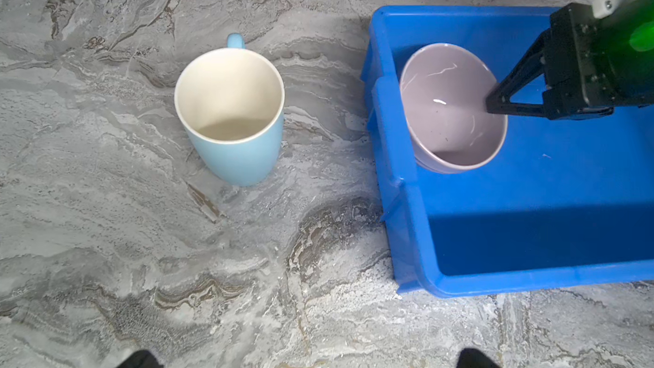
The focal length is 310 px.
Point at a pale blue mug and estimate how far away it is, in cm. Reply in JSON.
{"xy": [231, 117], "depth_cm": 31.0}
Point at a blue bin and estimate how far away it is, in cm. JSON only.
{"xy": [548, 277], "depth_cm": 21.2}
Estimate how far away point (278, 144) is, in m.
0.277
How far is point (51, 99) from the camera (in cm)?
34.4
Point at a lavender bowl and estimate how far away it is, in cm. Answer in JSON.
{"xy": [449, 112], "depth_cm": 33.4}
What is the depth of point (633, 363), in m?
0.290
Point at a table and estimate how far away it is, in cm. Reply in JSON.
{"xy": [61, 218], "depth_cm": 29.8}
